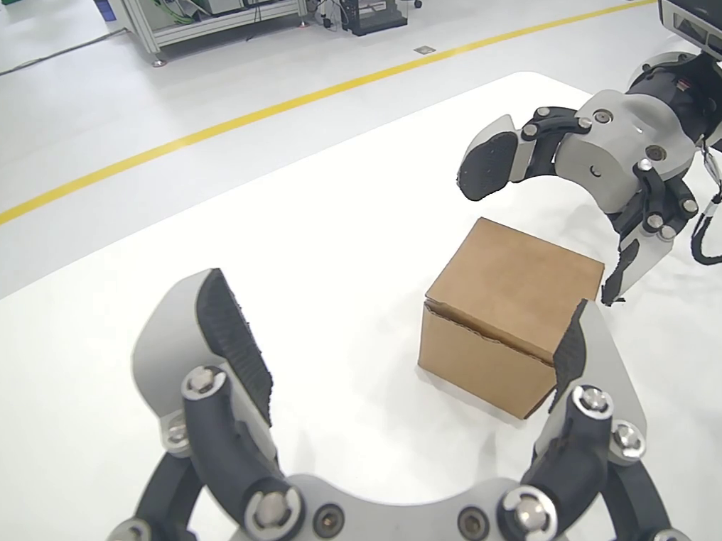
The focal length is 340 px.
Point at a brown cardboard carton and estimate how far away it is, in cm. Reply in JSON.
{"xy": [501, 305], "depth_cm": 17.9}
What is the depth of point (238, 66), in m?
2.161
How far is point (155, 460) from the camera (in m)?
0.212
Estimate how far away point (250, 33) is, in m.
2.551
